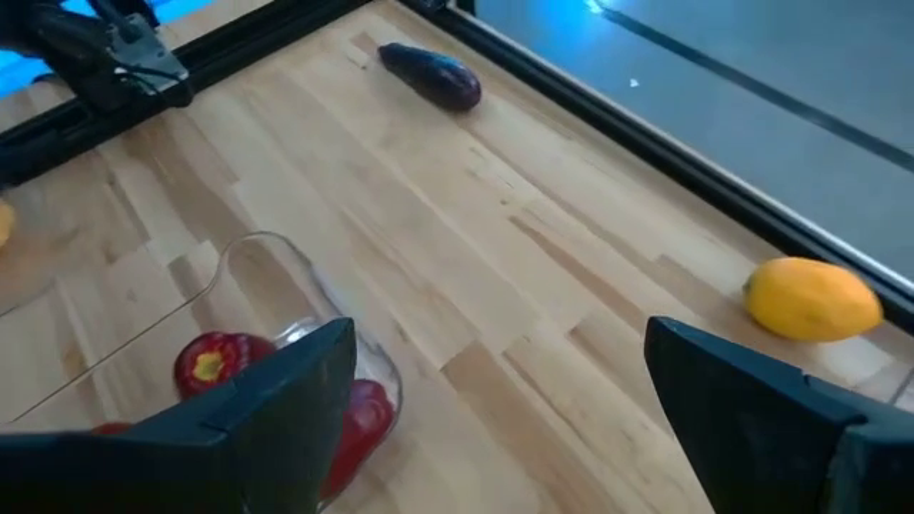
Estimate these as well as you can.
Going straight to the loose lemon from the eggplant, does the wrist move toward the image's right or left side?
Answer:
right
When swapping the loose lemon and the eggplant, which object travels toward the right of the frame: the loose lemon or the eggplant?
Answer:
the eggplant
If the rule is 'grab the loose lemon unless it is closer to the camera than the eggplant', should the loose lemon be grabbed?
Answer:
no
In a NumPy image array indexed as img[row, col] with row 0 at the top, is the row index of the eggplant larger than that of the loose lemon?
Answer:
no
